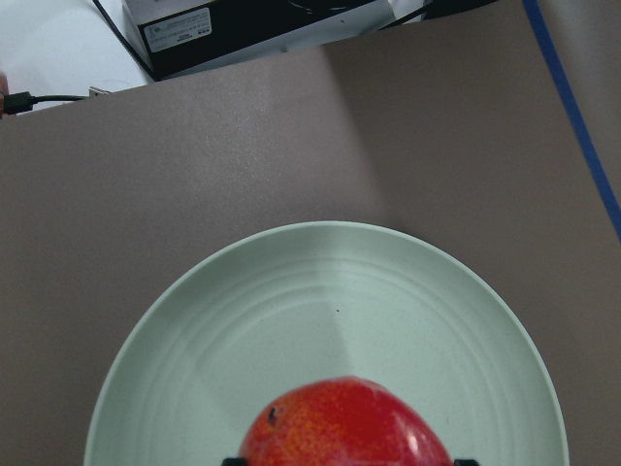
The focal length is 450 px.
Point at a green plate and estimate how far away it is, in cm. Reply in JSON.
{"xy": [243, 320], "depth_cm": 24.3}
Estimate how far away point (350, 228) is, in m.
0.241
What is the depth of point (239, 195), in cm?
26.4
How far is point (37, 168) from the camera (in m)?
0.253
